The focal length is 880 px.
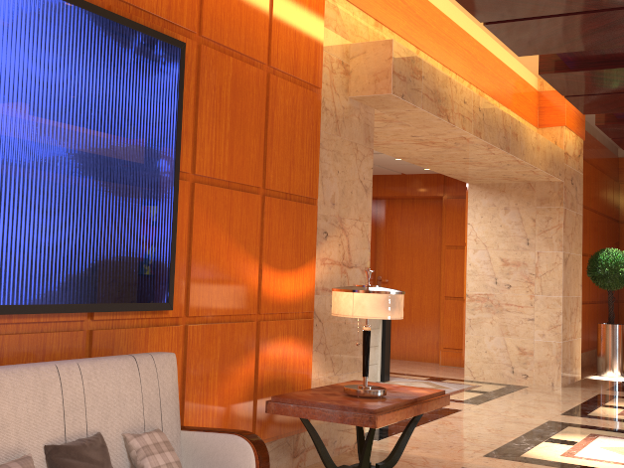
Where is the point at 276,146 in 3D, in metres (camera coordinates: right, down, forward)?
(-0.23, -0.57, 5.76)

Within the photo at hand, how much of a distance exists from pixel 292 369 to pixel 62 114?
108 inches

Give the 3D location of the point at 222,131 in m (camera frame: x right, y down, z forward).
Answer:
(-0.53, -0.61, 5.17)

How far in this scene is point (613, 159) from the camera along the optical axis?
18.0m

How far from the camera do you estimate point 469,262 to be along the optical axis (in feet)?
41.6

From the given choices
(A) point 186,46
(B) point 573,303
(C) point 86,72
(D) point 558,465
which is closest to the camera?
(C) point 86,72

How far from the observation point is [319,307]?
21.2 feet

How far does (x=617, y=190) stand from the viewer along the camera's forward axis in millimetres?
18268

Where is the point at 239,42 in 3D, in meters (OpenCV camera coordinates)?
(-0.44, -1.18, 5.34)

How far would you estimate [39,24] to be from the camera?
12.3 feet

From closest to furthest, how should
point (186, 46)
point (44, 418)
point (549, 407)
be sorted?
point (44, 418) < point (186, 46) < point (549, 407)

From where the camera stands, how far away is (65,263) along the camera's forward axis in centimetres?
392

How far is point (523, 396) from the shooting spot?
10.9 m

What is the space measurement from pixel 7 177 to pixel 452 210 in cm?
1118

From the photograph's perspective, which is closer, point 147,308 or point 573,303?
point 147,308

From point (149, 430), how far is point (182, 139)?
5.30ft

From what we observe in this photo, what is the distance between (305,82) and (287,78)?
263mm

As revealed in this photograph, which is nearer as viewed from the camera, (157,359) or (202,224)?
(157,359)

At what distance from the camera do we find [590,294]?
15682 mm

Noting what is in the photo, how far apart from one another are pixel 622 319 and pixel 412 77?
42.1 feet

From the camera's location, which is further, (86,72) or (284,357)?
(284,357)

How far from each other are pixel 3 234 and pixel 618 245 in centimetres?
1655

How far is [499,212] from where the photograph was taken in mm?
12543
